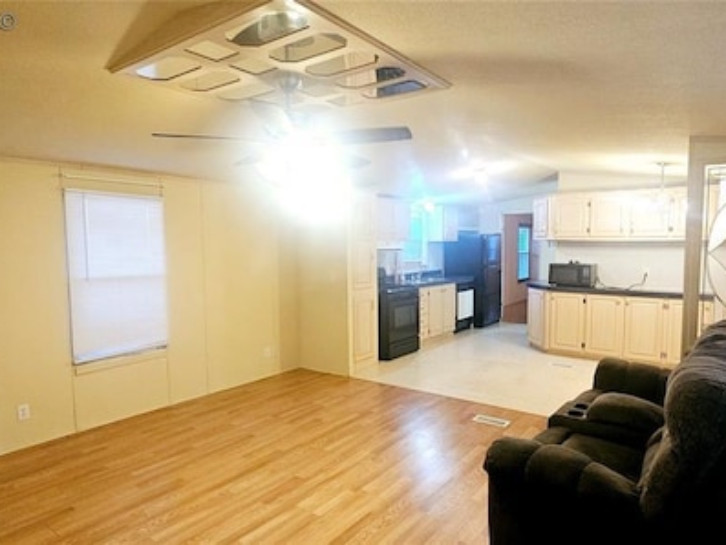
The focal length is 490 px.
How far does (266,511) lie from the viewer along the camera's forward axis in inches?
108

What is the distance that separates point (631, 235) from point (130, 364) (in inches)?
225

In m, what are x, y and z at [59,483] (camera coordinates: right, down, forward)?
(-1.92, 1.34, 3.13)

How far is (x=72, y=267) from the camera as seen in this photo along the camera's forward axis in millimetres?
3949

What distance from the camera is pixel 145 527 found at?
2.63m

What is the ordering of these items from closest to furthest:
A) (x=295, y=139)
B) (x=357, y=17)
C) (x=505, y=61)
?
(x=357, y=17)
(x=505, y=61)
(x=295, y=139)

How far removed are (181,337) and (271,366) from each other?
125cm

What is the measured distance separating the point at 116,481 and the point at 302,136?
249 cm

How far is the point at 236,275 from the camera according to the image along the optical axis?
524 centimetres

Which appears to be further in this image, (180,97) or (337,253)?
(337,253)

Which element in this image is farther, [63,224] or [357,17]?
[63,224]

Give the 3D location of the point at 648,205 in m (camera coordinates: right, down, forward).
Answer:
(3.43, -0.80, 5.81)

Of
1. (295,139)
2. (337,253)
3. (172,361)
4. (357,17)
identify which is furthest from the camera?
(337,253)

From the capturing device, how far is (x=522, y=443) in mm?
2024

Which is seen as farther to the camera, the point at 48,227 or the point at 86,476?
the point at 48,227

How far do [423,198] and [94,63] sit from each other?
6145mm

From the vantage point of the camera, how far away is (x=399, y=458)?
3.37m

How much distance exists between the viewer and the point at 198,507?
2.82 metres

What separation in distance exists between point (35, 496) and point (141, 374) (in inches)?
59.3

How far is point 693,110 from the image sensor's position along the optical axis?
250cm

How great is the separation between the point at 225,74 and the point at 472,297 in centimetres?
667

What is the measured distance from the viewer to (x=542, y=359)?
609cm

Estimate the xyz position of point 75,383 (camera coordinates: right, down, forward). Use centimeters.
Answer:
(-232, 89, 399)
